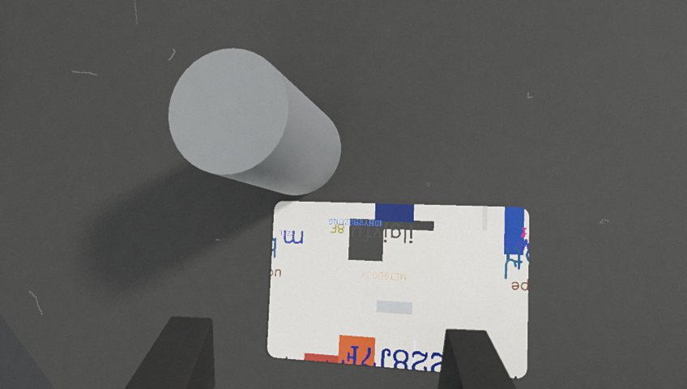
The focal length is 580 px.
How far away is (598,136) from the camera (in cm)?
18.4

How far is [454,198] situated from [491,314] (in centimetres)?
3.9

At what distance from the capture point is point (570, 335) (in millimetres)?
180

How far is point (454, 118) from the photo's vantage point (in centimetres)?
19.4

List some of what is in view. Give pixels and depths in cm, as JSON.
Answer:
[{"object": "card", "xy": [397, 282], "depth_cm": 19.2}, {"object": "cylinder", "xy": [252, 124], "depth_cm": 14.4}]

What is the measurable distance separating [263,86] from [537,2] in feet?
0.339

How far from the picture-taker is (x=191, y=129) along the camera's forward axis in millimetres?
147

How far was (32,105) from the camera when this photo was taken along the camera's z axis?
0.753 ft

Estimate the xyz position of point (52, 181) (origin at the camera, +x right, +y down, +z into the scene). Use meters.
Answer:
(-0.113, -0.005, 0.224)

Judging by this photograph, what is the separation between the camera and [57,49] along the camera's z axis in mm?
229

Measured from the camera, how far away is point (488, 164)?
0.624 feet

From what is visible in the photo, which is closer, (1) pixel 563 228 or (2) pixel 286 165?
(2) pixel 286 165

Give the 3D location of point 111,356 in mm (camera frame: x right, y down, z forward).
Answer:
(-86, 60, 213)

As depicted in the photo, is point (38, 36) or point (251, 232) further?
point (38, 36)

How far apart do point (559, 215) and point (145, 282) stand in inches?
5.78

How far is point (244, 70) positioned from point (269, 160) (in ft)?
0.077

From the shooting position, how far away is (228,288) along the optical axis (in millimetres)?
205

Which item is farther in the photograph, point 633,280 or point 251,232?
point 251,232
